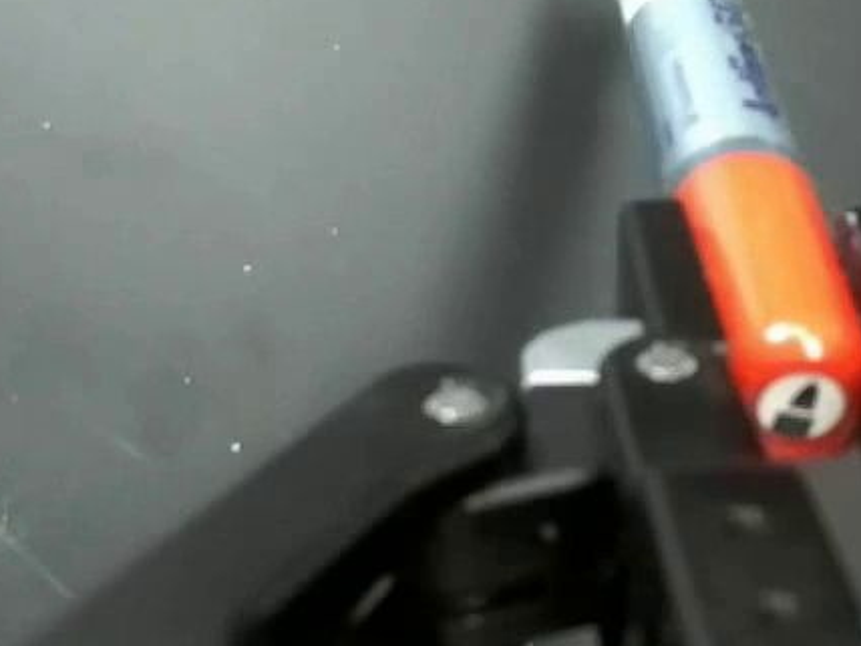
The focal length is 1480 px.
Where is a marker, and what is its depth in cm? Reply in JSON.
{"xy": [799, 355], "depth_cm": 14.6}
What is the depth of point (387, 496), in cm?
10.8
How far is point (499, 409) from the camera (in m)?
0.12
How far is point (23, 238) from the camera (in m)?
0.24
